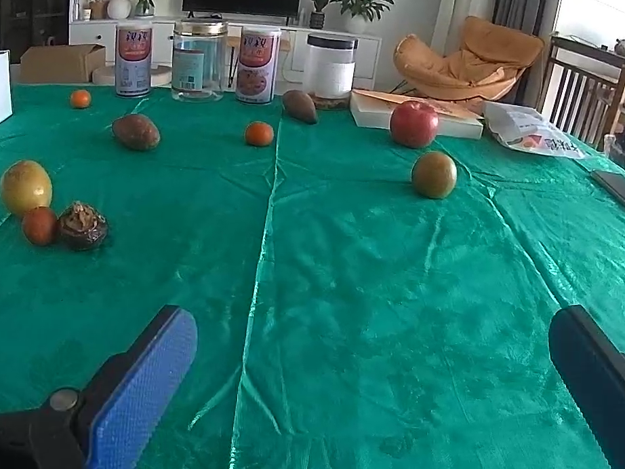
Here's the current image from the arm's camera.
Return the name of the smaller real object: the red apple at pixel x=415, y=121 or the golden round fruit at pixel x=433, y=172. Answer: the golden round fruit
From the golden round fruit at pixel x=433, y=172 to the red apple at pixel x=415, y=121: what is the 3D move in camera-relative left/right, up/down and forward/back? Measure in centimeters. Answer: 0.6 cm to the left, 7.2 cm up and 11.5 cm forward
